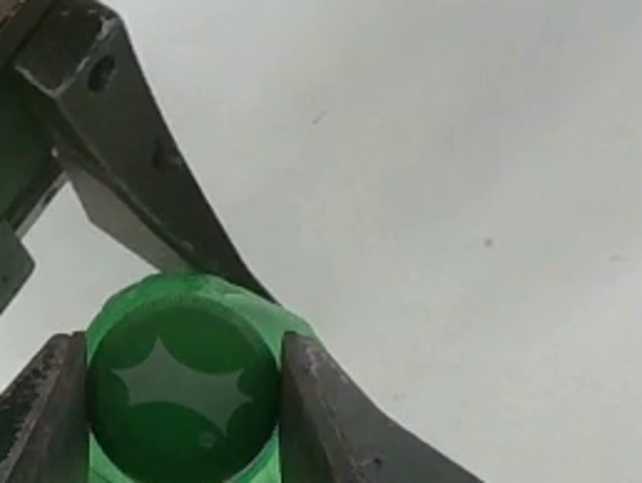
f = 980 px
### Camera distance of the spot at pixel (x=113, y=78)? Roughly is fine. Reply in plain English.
I'd estimate 19 centimeters.

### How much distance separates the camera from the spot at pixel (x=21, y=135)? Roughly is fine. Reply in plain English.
Somewhere near 21 centimeters.

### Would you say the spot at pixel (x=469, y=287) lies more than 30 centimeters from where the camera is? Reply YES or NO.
YES

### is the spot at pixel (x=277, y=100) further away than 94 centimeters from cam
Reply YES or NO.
NO

